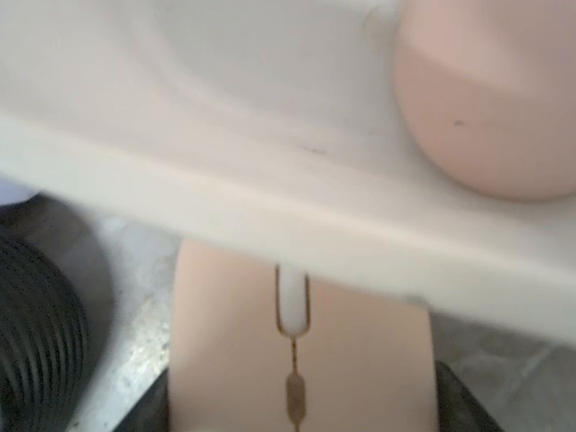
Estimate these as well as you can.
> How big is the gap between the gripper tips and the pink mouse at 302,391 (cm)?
2 centimeters.
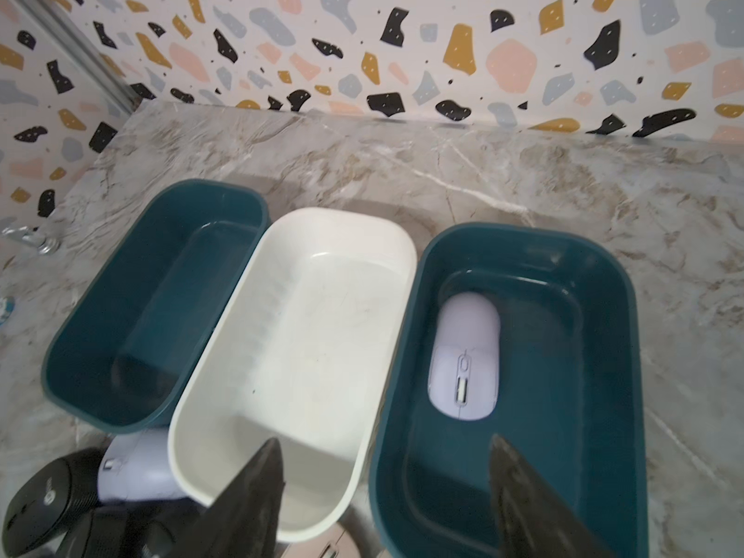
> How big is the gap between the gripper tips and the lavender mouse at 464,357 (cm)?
18 centimeters.
